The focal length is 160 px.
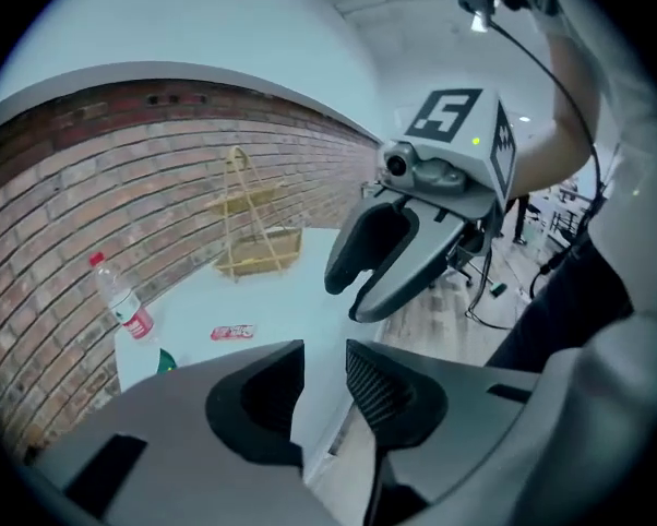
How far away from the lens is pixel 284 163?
0.800 m

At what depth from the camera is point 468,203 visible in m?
0.083

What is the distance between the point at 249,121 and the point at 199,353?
2.834 ft

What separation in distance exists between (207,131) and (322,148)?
0.872m

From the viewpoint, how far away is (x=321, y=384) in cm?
20.1

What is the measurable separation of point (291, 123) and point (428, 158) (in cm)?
103.5

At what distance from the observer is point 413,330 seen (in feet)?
3.526

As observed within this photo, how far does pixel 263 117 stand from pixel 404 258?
93.5 centimetres

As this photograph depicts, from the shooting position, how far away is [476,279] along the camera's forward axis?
4.584 feet

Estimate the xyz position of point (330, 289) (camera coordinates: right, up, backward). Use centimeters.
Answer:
(0.2, -2.4, -14.8)

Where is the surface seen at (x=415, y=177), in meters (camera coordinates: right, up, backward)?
(0.065, 0.064, -0.107)

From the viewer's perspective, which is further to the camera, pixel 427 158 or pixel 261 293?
pixel 261 293

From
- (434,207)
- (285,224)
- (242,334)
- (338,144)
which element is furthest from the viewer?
(338,144)

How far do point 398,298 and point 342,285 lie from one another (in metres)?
0.064

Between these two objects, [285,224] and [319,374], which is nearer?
[319,374]

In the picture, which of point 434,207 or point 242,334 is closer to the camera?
point 434,207

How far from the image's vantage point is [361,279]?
0.389 m

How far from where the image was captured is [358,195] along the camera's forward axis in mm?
1954

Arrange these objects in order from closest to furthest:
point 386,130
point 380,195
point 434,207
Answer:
point 434,207 → point 380,195 → point 386,130

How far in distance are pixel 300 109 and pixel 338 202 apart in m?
0.837

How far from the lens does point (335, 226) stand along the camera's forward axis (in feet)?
4.914

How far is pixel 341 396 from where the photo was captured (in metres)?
0.185

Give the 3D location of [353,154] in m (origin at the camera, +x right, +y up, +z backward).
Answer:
(0.275, 1.198, -1.608)
